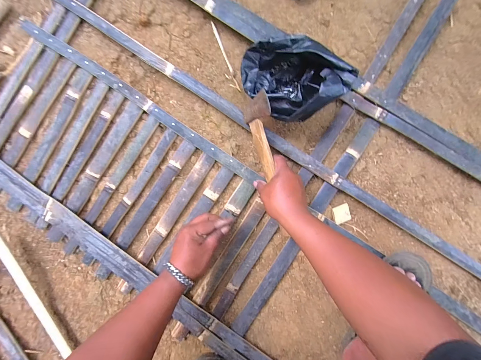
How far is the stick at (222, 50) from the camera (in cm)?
51.8
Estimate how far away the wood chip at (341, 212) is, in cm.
48.7
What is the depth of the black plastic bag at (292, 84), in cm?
42.8
